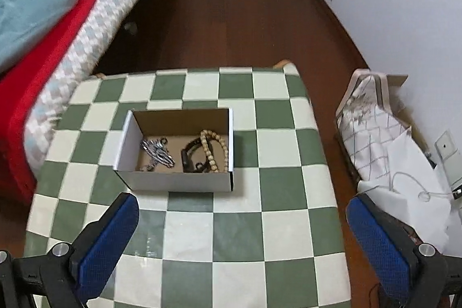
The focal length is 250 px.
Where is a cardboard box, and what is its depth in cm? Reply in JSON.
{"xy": [178, 178], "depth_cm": 35.7}
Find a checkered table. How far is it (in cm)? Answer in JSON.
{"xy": [244, 254], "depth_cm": 33.8}
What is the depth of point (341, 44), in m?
1.478
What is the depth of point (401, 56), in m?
0.899
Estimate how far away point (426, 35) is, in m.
0.711
